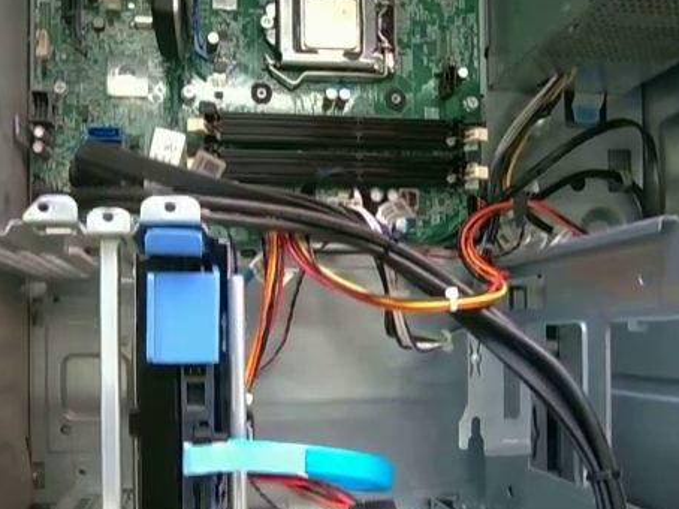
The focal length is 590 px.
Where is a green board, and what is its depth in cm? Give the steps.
Pixel: (115, 57)
Edge pixels: (32, 77), (477, 77)
Span in the image = 477 − 32 = 445 px
Physical span ≈ 24.3 cm
Distance = focal length × physical span ÷ span in the image = 590 × 24.3 ÷ 445 = 32.2 cm
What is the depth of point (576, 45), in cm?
29.0
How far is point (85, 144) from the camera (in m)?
0.251
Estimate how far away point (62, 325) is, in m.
0.318
